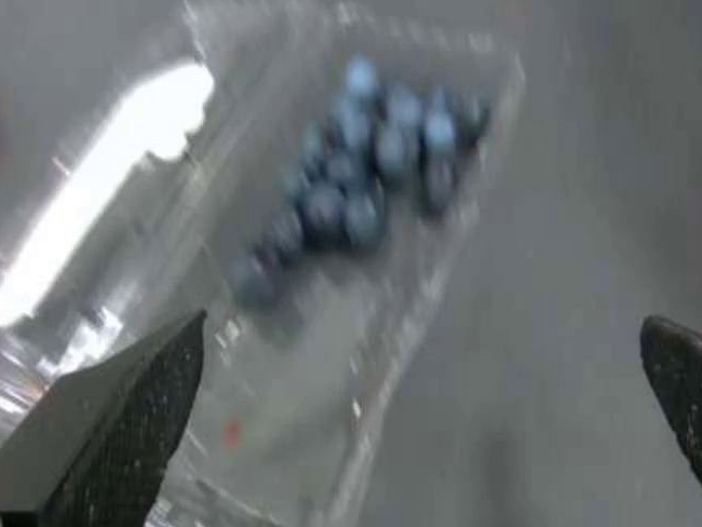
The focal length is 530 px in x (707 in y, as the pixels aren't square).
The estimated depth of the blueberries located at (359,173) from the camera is 23.8 centimeters.
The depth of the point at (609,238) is 22.2 centimeters.
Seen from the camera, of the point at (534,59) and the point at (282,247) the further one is the point at (534,59).
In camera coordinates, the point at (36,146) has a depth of 30.6 centimeters.
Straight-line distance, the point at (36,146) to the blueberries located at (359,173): 19.5 centimeters.
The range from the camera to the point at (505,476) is 18.3 centimeters.
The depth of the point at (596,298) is 21.0 centimeters.
